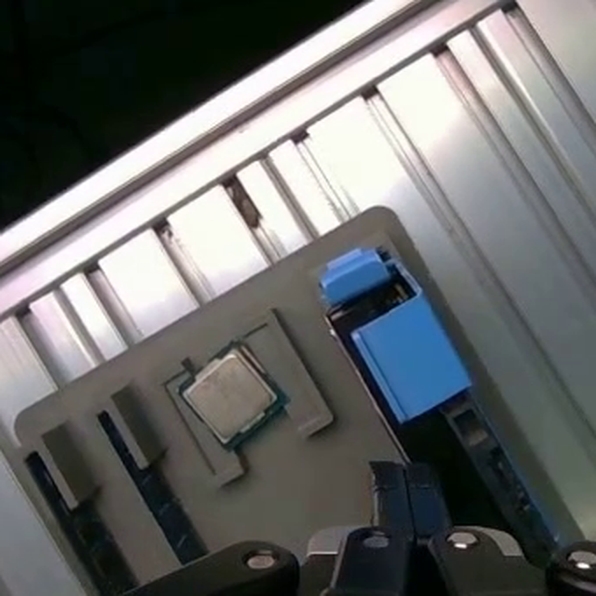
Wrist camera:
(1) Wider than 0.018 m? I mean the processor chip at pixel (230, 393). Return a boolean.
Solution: true
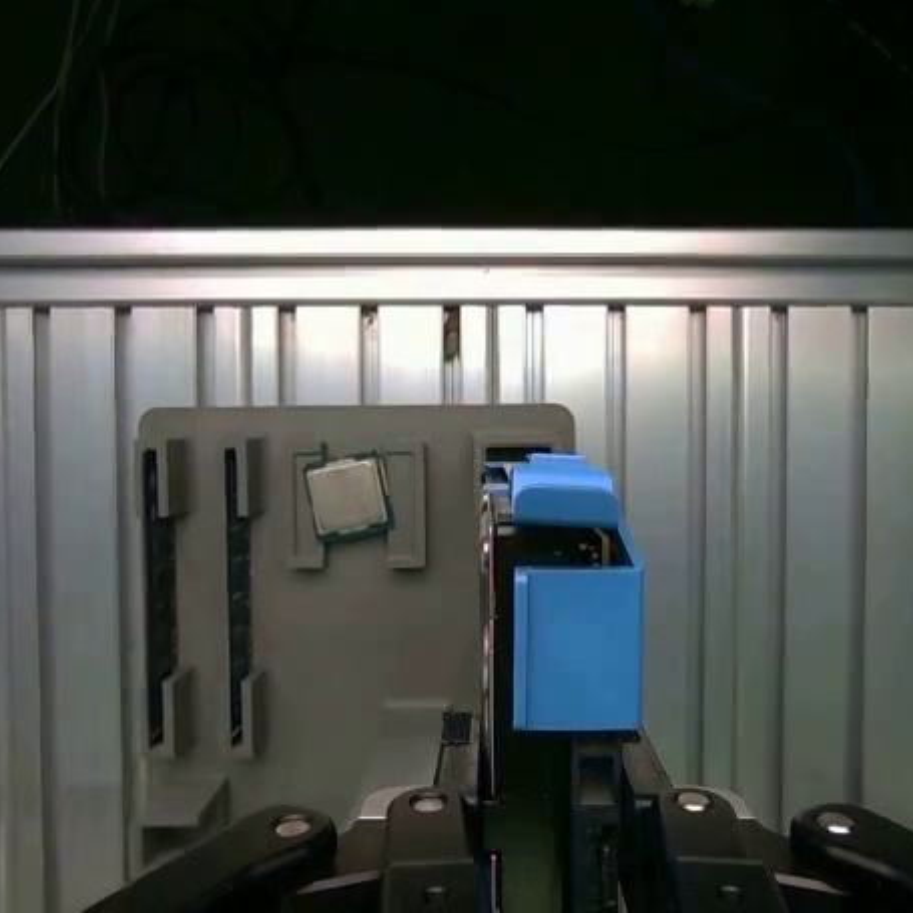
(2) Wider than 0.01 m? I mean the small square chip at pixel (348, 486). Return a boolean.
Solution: true
